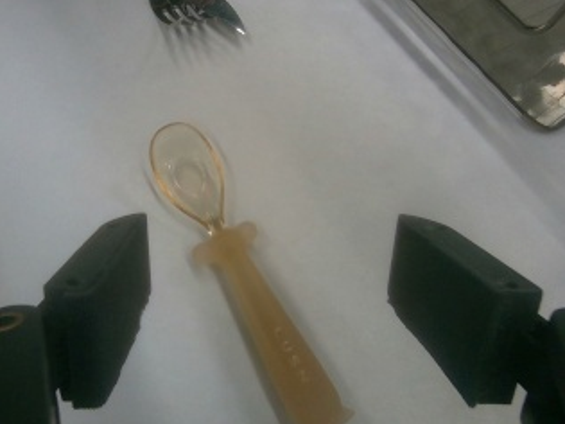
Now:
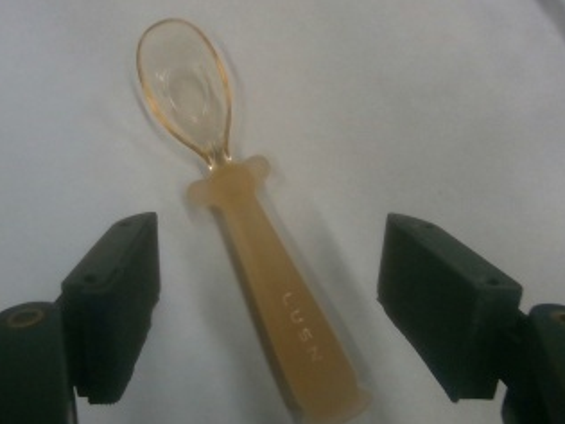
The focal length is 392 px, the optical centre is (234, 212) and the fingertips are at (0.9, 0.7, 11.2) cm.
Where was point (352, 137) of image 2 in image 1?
[322, 204]
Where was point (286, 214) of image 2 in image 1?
[273, 267]
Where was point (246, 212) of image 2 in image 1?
[241, 266]
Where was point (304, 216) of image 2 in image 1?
[288, 269]
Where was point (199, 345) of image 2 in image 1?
[208, 382]
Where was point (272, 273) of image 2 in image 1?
[263, 313]
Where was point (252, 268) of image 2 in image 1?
[247, 312]
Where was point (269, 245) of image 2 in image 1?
[260, 290]
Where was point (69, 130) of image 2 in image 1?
[93, 208]
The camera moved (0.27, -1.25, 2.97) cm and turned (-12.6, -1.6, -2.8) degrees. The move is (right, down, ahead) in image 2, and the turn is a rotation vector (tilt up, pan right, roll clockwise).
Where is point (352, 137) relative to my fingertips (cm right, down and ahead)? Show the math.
In image 1: (322, 204)
Lens distortion: small
Without the rotation = (322, 204) rotated by (12.6, 1.6, 2.8) degrees = (339, 120)
Shift in y = 120 − 137 = -17 px
Pixels from centre = 120 − 212 = -92 px
Depth = (focal length × move down − pixels from centre × move ahead) ÷ shift = (392 × (-1.25) − (-92) × 2.97) ÷ (-17) = (-490 − (-273.24)) ÷ (-17) = -216.76 ÷ (-17) = 12.8 cm
Right of the camera = (x − centre x) × depth ÷ focal length = (352 − 234) × 12.8 ÷ 392 = 3.9 cm
Down from the camera = (y − centre y) × depth ÷ focal length = (137 − 212) × 12.8 ÷ 392 = -2.4 cm
From the fingertips = (right, down, depth) − fingertips = (3.9, -2.4, 12.8) − (0.9, 0.7, 11.2) = (3.0, -3.1, 1.6) cm
Would the fingertips close on that exact spot? no
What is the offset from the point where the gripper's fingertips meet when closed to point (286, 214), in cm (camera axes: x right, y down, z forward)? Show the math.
In image 1: (273, 267)
Lens distortion: small
Without the rotation = (273, 267) rotated by (12.6, 1.6, 2.8) degrees = (283, 183)
Shift in y = 183 − 214 = -31 px
Pixels from centre = 183 − 212 = -29 px
Depth = (focal length × move down − pixels from centre × move ahead) ÷ shift = (392 × (-1.25) − (-29) × 2.97) ÷ (-31) = (-490 − (-86.13)) ÷ (-31) = -403.87 ÷ (-31) = 13.0 cm
Right of the camera = (x − centre x) × depth ÷ focal length = (286 − 234) × 13.0 ÷ 392 = 1.7 cm
Down from the camera = (y − centre y) × depth ÷ focal length = (214 − 212) × 13.0 ÷ 392 = 0.1 cm
From the fingertips = (right, down, depth) − fingertips = (1.7, 0.1, 13.0) − (0.9, 0.7, 11.2) = (0.8, -0.6, 1.8) cm
Would the fingertips close on that exact spot? no
